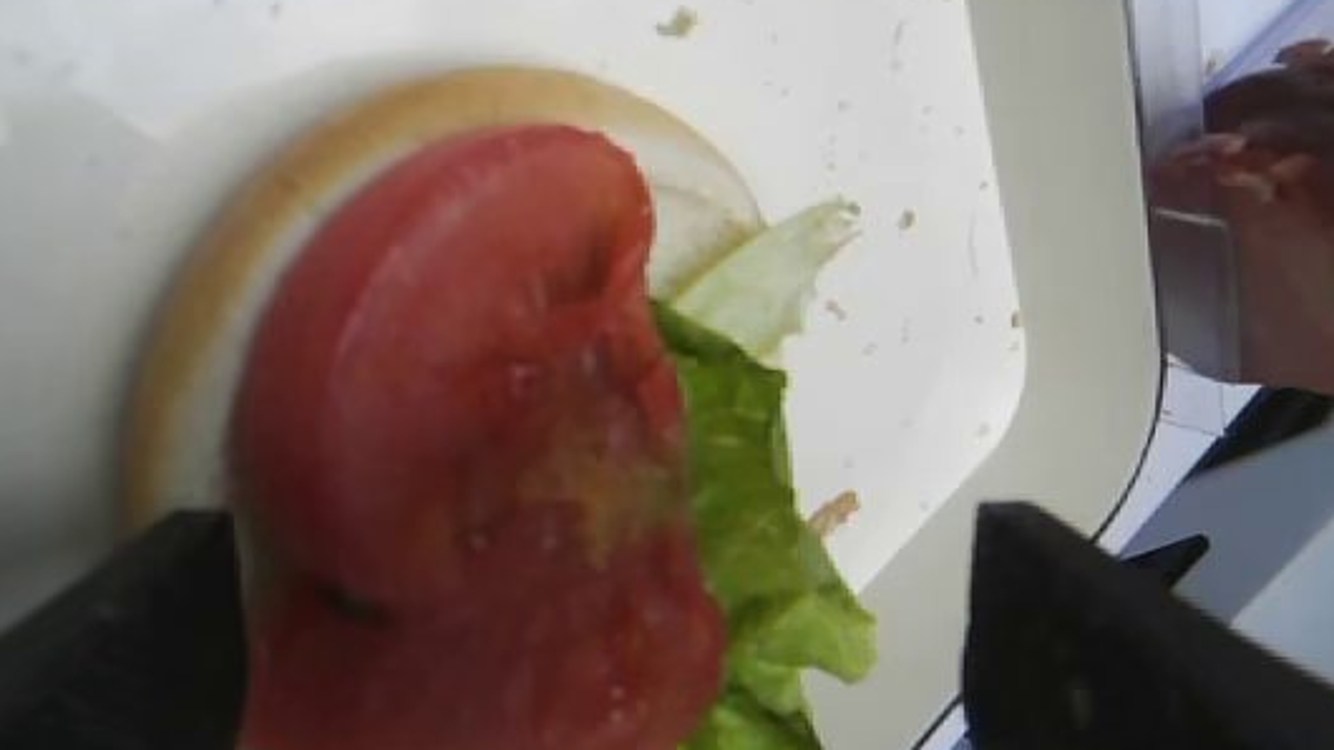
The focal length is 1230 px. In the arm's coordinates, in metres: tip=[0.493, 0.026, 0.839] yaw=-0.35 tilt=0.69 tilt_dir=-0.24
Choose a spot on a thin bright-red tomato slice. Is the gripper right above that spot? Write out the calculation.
Thin bright-red tomato slice: at (476, 481)
Where the gripper would land: (491, 522)
Error right in the image ≈ -0.001 m
Error up in the image ≈ 0.005 m
Image right, in the arm's axes = (cos(yaw), sin(yaw)) = (cos(-0.35), sin(-0.35)) = (0.939, -0.343)
Image up, in the arm's axes = (-sin(yaw), cos(yaw)) = (0.343, 0.939)
Move = error right × image right + error up × image up = -0.001 × (0.939, -0.343) + 0.005 × (0.343, 0.939) = (0.001, 0.005) m
New position = tip + move = (0.493, 0.026) + (0.001, 0.005) = (0.494, 0.031) m
Distance to move = √(0.001² + 0.005²) = 0.005 m
Lined up (within 0.02 m)? 0.005 < 0.02, so yes
